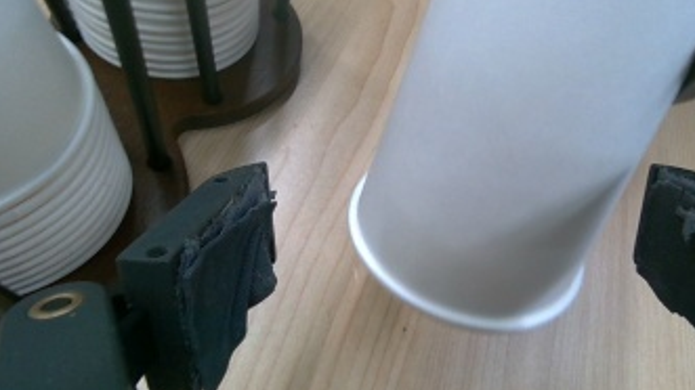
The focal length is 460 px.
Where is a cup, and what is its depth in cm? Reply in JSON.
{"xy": [572, 17], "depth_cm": 8.2}
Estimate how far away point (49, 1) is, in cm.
17.7
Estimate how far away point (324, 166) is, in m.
0.209
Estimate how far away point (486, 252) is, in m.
0.107
